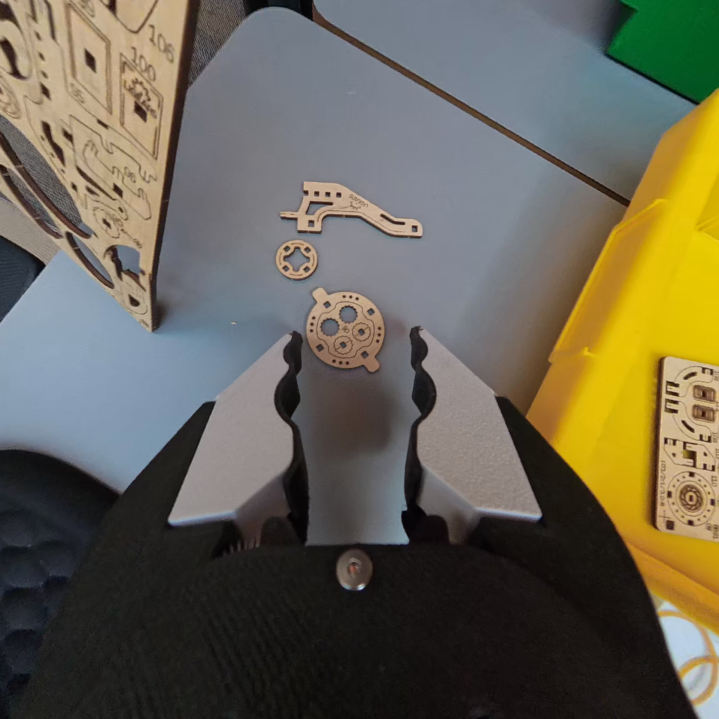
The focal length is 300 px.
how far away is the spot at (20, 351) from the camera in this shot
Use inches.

5.9in

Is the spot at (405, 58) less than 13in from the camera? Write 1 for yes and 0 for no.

1

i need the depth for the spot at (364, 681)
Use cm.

3.9cm

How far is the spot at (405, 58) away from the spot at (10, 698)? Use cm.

37.2cm

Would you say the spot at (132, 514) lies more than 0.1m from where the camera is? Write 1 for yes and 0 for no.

0

